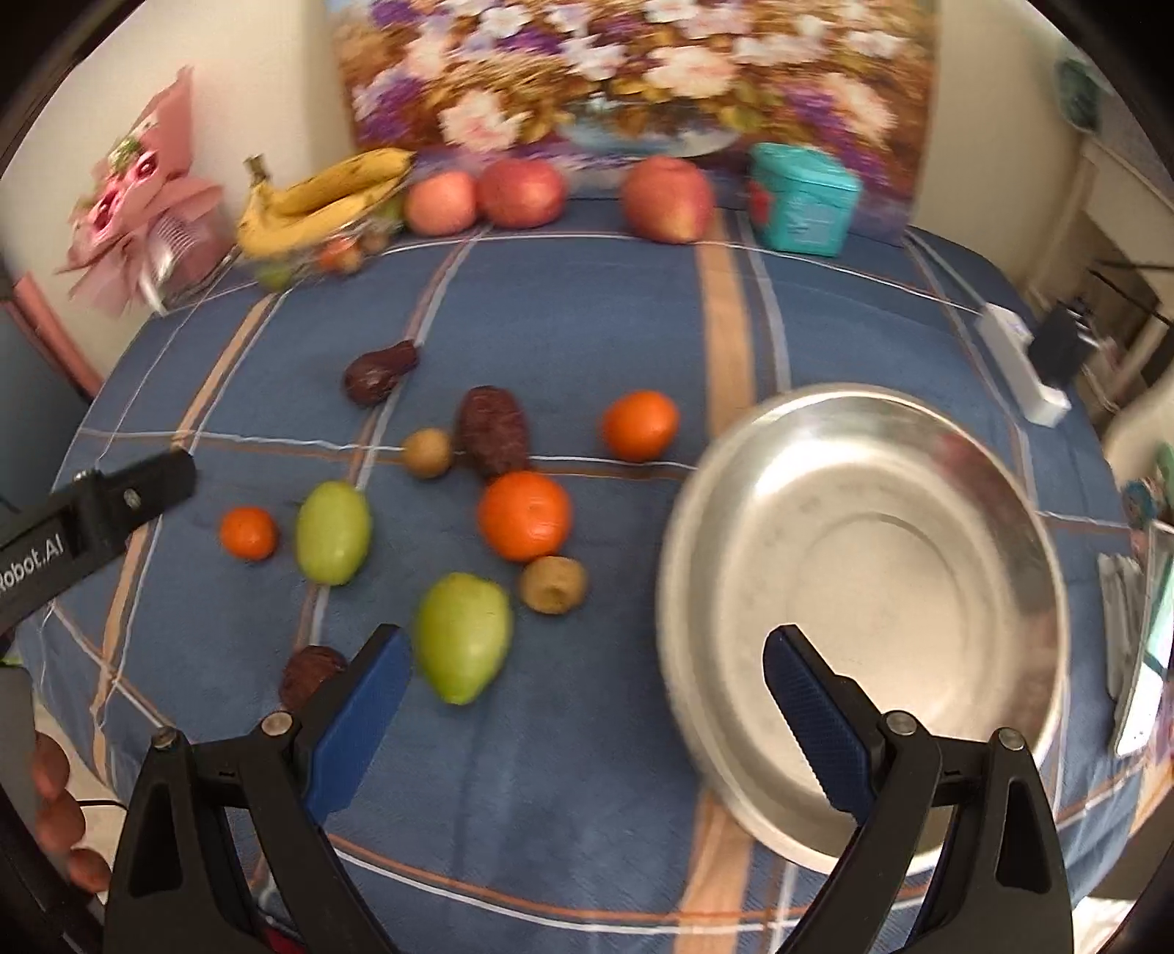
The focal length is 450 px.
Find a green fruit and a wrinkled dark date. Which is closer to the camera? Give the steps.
Green fruit: at (462, 621), depth ≈ 16.1 cm
Wrinkled dark date: at (491, 422), depth ≈ 20.9 cm
Compare the depths: 16.1 < 20.9
Answer: green fruit
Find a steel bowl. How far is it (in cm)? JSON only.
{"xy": [850, 514], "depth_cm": 20.1}
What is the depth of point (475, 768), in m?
0.159
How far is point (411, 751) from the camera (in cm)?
16.3
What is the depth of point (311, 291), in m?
0.336
